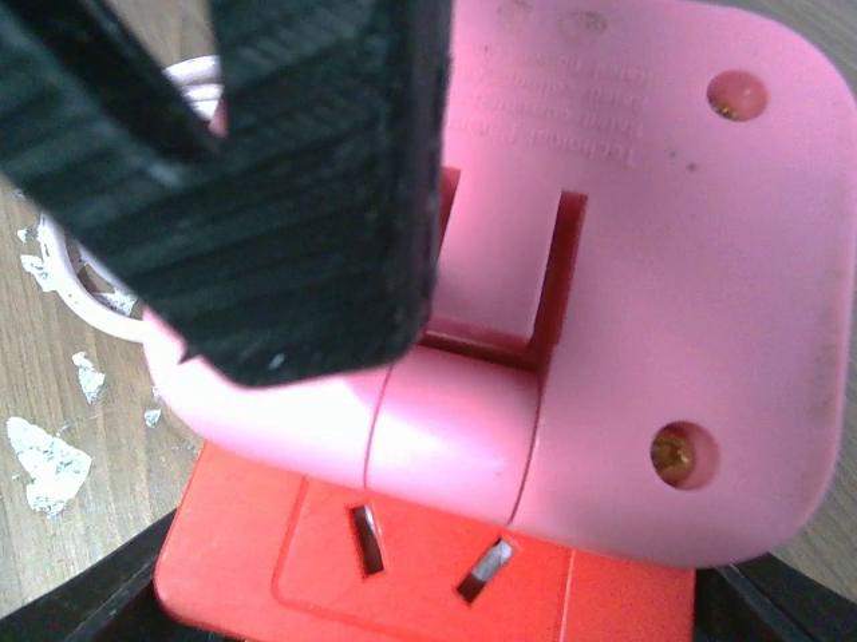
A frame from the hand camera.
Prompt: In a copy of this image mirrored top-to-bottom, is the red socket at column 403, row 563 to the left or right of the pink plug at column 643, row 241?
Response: left

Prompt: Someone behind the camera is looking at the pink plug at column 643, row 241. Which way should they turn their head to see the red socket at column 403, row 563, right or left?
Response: left

